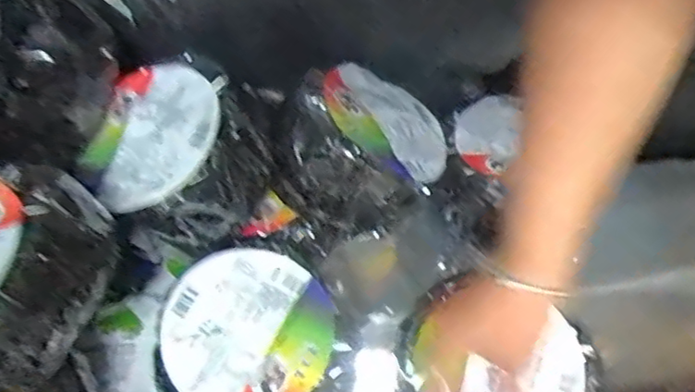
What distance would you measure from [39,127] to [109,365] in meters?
0.257

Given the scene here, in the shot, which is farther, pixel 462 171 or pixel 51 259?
pixel 462 171

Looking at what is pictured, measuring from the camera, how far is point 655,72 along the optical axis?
306mm

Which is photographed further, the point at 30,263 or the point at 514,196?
the point at 30,263

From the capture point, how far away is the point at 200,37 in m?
0.666

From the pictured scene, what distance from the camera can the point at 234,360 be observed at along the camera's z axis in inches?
20.94

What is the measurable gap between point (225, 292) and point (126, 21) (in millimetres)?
280

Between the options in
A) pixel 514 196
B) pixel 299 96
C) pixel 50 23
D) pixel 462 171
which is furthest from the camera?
pixel 462 171

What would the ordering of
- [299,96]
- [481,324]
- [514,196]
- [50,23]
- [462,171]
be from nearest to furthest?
[514,196] → [481,324] → [50,23] → [299,96] → [462,171]

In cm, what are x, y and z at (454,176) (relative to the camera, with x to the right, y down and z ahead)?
(11.3, -2.1, 65.4)

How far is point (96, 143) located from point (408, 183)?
11.46 inches

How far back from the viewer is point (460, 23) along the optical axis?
2.092ft

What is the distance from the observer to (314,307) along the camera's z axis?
0.563m

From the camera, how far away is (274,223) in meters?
0.643

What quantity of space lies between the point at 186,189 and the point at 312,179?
0.379 ft

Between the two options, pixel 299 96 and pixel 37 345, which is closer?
pixel 37 345

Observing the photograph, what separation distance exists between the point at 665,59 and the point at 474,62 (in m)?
0.405

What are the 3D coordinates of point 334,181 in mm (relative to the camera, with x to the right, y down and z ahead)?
(-12, -13, 575)

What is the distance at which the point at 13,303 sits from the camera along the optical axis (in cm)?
40.0

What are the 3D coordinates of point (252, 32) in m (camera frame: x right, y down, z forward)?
(-0.108, -0.187, 0.709)

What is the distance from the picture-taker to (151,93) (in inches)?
23.07

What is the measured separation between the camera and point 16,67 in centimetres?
48.8

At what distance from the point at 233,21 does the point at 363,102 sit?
176 millimetres
